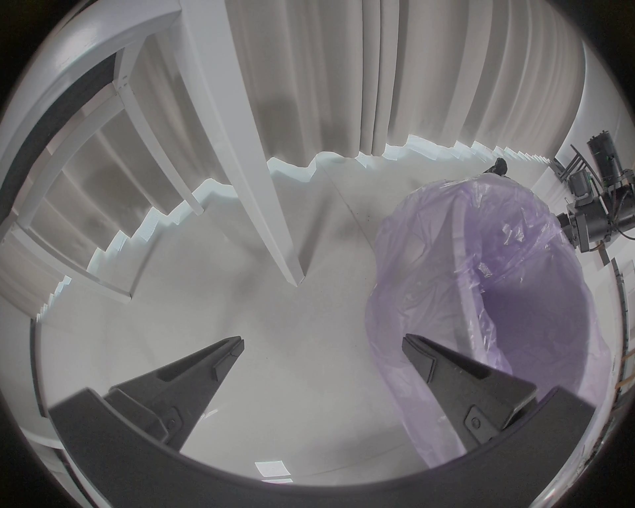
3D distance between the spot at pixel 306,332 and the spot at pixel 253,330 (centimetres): 9.6
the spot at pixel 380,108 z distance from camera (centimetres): 34.4
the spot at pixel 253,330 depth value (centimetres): 28.2
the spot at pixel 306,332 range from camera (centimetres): 27.8
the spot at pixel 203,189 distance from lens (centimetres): 49.5
